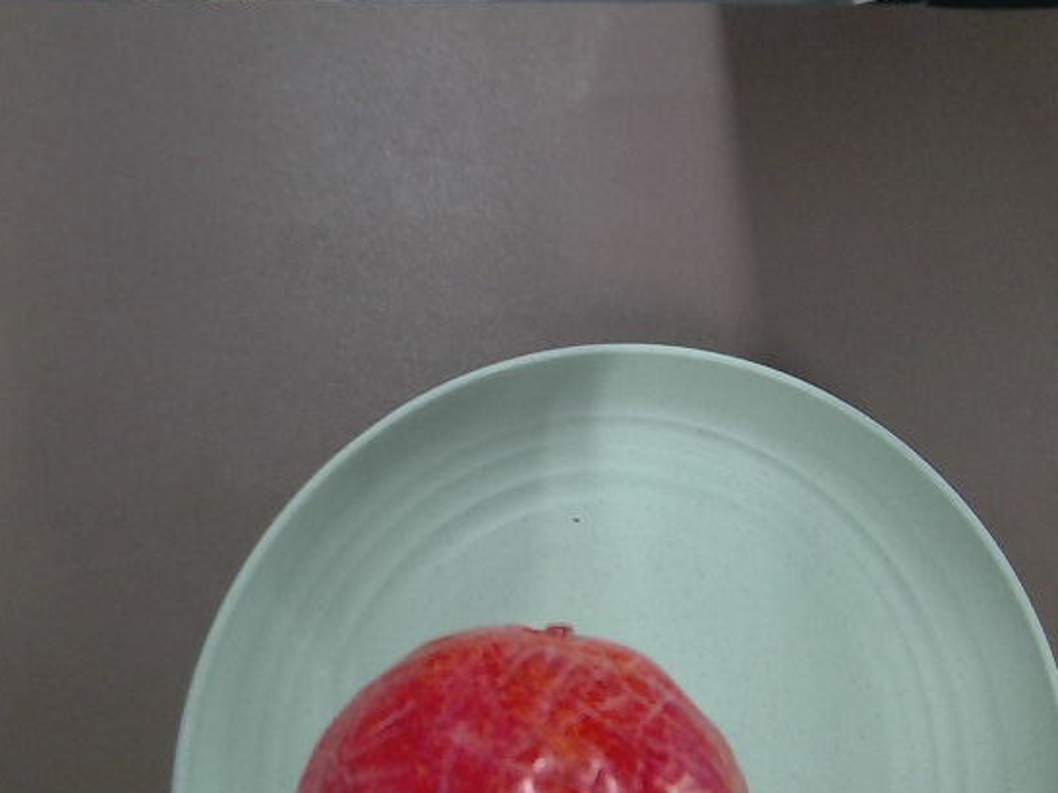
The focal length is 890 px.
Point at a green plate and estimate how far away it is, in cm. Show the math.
Position in the image: (685, 503)
Opposite edges: (213, 627), (1039, 627)
Apparent size = 1039 - 213 = 826 px
True size ≈ 20.7 cm
Distance = focal length × true size / apparent size = 890 × 20.7 / 826 = 22.3 cm
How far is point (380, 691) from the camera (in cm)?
17.7
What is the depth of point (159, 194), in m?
0.244
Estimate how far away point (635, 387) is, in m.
0.241
